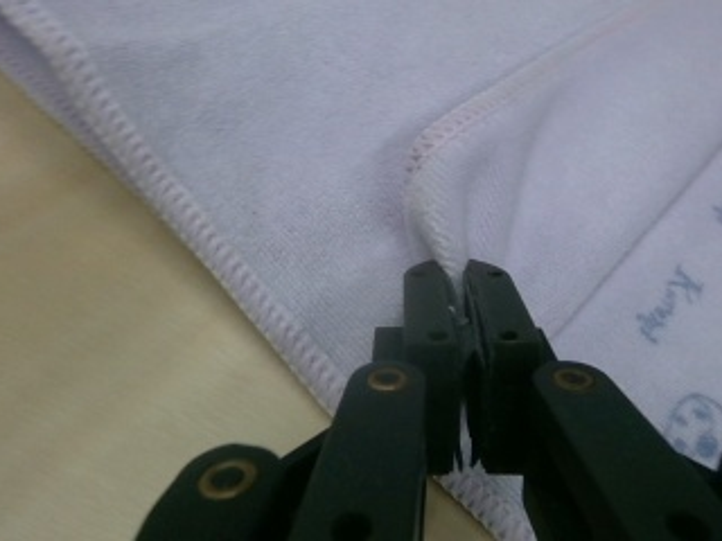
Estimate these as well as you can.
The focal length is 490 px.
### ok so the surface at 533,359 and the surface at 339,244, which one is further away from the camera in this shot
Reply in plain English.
The surface at 339,244 is deeper.

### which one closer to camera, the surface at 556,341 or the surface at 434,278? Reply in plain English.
The surface at 434,278, by the look of it.

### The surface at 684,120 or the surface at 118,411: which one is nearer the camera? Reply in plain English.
Looks like the surface at 118,411.

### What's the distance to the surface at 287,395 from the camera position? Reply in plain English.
I'd say 3.9in.

